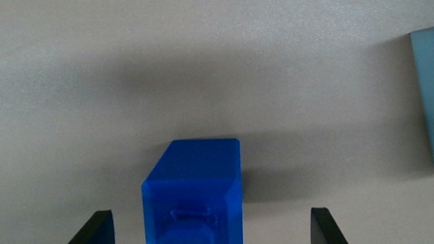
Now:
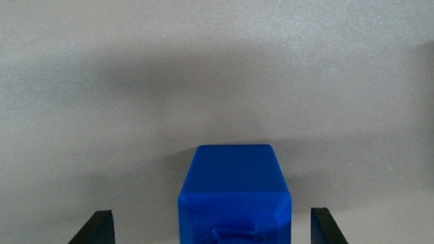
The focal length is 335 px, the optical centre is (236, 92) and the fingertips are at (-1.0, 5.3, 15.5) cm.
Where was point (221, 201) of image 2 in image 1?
[179, 187]
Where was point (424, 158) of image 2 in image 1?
[378, 150]
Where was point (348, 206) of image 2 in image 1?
[310, 195]
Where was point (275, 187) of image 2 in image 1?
[227, 174]
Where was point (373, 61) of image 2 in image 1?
[329, 61]
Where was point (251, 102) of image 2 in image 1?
[218, 100]
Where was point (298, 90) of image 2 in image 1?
[260, 88]
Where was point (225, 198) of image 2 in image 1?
[182, 184]
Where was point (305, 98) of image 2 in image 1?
[267, 96]
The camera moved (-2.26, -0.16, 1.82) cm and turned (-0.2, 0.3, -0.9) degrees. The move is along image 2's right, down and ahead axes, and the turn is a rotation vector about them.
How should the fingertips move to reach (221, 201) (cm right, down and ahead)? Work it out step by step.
Match in image 1: (179, 187)
Lens distortion: small
Without the rotation = (179, 187) rotated by (0.2, -0.3, 0.9) degrees = (176, 185)
Disparity in x = 176 - 221 = -45 px
Pixels from centre = 176 - 236 = -60 px
Depth = (focal length · move right - pixels from centre · move ahead) / disparity = (335 · (-2.26) - (-60) · 1.82) / (-45) = (-757.1 - (-109.2)) / (-45) = -647.9 / (-45) = 14.4 cm
Right of the camera = (x - centre x) · depth / focal length = (221 - 236) · 14.4 / 335 = -0.6 cm
Down from the camera = (y - centre y) · depth / focal length = (201 - 92) · 14.4 / 335 = 4.7 cm
Offset = (right, down, depth) - fingertips = (-0.6, 4.7, 14.4) - (-1.0, 5.3, 15.5) = (0.4, -0.6, -1.1) cm
Between the fingers? yes
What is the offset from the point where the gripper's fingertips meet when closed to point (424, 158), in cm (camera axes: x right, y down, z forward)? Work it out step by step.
Match in image 1: (378, 150)
Lens distortion: small
Without the rotation = (378, 150) rotated by (0.2, -0.3, 0.9) degrees = (375, 151)
Disparity in x = 375 - 424 = -49 px
Pixels from centre = 375 - 236 = 139 px
Depth = (focal length · move right - pixels from centre · move ahead) / disparity = (335 · (-2.26) - 139 · 1.82) / (-49) = (-757.1 - 252.98) / (-49) = -1010.08 / (-49) = 20.6 cm
Right of the camera = (x - centre x) · depth / focal length = (424 - 236) · 20.6 / 335 = 11.6 cm
Down from the camera = (y - centre y) · depth / focal length = (158 - 92) · 20.6 / 335 = 4.1 cm
Offset = (right, down, depth) - fingertips = (11.6, 4.1, 20.6) - (-1.0, 5.3, 15.5) = (12.6, -1.2, 5.1) cm
Between the fingers? no
